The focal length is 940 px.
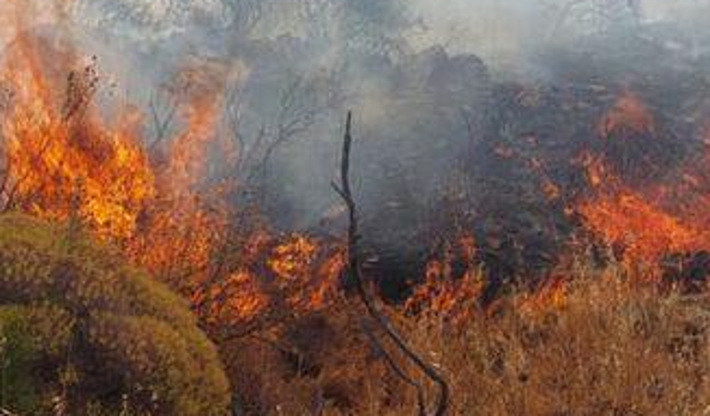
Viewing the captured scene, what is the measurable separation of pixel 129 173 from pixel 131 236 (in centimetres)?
100

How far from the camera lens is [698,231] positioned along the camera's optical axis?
11.7 metres

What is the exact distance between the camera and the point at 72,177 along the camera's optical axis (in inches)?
335

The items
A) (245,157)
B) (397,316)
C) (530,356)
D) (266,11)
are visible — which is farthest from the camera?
(266,11)

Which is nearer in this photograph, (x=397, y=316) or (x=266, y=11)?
(x=397, y=316)

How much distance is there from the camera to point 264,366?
699cm

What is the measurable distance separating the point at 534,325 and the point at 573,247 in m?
3.55

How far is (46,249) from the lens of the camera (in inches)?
217

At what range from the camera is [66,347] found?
4.73 m

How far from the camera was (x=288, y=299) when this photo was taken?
851cm

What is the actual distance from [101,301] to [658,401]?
10.9 feet

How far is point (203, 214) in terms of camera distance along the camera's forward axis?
8830 mm

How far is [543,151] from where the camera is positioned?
1498 cm

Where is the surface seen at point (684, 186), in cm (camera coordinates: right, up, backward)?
(474, 31, -1319)

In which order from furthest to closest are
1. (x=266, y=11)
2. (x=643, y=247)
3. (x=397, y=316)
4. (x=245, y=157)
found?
(x=266, y=11), (x=245, y=157), (x=643, y=247), (x=397, y=316)

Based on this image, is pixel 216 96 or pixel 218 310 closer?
pixel 218 310

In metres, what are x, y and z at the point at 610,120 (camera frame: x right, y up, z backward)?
(4.32, 1.47, -15.54)

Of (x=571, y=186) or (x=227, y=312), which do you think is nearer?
(x=227, y=312)

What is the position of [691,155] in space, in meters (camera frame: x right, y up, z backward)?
(5.32, 0.82, -14.48)

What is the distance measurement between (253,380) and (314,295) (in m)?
2.45

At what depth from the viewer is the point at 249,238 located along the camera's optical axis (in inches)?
359

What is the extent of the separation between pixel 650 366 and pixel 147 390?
3.27 metres

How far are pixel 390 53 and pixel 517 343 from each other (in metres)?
17.0
